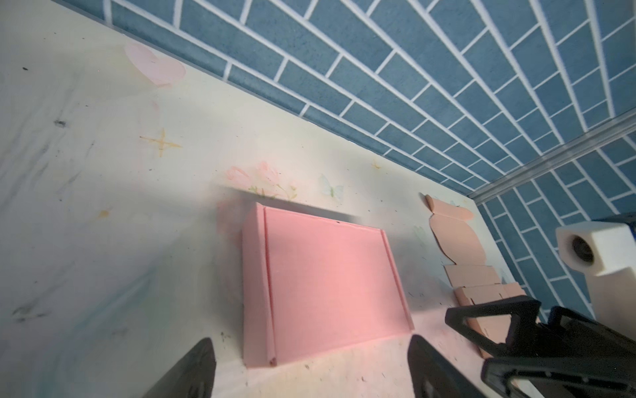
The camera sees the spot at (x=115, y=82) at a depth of 201 mm.
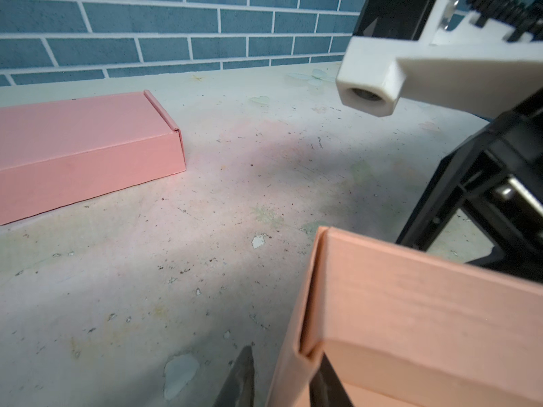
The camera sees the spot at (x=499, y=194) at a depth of 86 mm.
